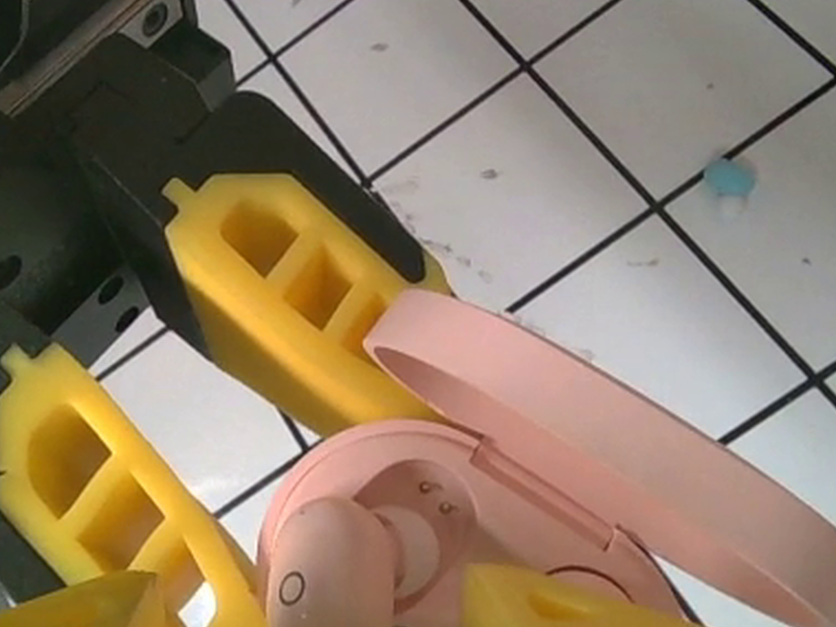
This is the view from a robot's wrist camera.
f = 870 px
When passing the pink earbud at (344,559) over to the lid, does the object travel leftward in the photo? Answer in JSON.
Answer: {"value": "no"}
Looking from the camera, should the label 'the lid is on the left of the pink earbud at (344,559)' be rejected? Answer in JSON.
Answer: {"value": "yes"}
